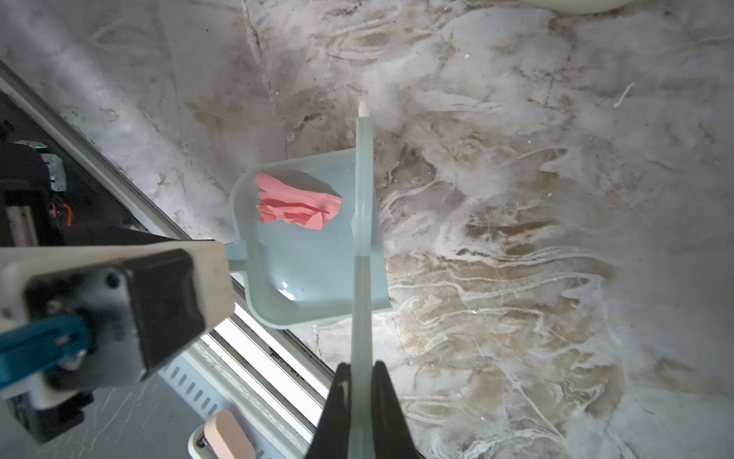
1. How far off is the spot at pixel (572, 381) from whoever took this picture? Report lengths in m. Answer in JSON.
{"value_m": 0.216}
2. Estimate the true distance between the spot at pixel (641, 77) and the spot at pixel (572, 381). Report lengths in m. Answer in JSON.
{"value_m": 0.217}
3. the spot at pixel (134, 164) further than 0.4 m from cam
Answer in JSON.
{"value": false}
4. The spot at pixel (573, 154) or the spot at pixel (222, 178), which one's closer? Answer in JSON.
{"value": "spot at pixel (573, 154)"}
